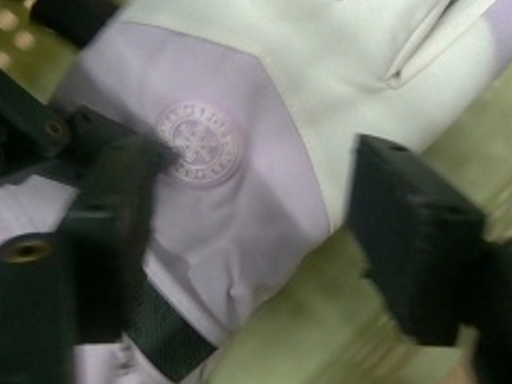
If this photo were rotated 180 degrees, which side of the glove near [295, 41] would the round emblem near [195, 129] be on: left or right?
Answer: right
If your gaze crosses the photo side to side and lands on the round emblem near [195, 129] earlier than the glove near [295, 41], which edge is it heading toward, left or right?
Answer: right
